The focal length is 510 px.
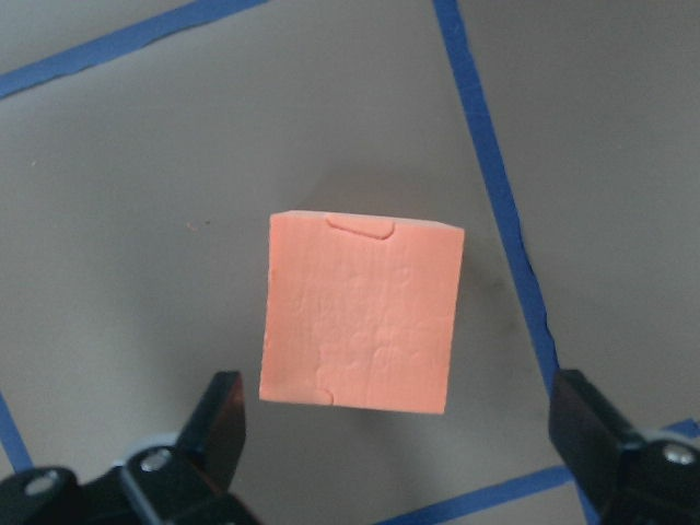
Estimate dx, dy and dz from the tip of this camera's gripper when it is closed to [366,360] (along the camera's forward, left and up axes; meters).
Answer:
(0.005, 0.009, 0.007)

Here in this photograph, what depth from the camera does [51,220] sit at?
8.50 inches

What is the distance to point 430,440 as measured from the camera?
0.23m

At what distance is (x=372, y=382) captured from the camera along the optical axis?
0.17m

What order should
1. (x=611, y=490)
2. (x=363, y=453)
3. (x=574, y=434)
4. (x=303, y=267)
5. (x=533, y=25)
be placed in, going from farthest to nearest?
1. (x=363, y=453)
2. (x=533, y=25)
3. (x=303, y=267)
4. (x=574, y=434)
5. (x=611, y=490)

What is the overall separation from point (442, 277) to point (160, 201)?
0.415 feet

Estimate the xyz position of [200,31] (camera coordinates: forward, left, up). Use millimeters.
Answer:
(207, 64, 93)

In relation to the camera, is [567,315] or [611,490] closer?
[611,490]

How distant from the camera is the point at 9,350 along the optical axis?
22.3 centimetres

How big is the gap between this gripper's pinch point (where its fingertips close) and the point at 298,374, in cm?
3.2

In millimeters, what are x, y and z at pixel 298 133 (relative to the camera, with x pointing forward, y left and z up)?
(212, 25, 53)

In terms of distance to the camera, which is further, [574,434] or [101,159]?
[101,159]

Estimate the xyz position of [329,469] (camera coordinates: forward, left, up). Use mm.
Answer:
(231, 13, -94)

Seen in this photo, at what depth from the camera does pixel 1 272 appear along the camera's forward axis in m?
0.22

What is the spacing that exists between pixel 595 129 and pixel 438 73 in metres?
0.07

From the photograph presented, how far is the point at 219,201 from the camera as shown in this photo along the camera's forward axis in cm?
21.6

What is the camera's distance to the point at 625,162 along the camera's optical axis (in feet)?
0.71

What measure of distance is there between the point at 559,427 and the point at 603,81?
0.484 feet

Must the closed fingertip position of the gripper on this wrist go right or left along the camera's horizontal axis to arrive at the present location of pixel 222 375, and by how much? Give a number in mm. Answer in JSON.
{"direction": "left", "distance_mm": 50}

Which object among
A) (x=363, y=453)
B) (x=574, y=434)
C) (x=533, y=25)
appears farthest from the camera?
(x=363, y=453)

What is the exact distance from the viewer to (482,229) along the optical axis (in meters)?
0.22

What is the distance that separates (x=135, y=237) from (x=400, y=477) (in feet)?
0.52

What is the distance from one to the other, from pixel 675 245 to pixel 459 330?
0.10 m

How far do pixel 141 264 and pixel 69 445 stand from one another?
9.0cm

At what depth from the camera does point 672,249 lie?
0.721 feet

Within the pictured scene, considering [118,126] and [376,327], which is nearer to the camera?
[376,327]

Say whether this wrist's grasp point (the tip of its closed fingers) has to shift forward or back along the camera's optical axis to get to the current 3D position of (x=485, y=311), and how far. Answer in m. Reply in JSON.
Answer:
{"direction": "forward", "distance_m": 0.063}
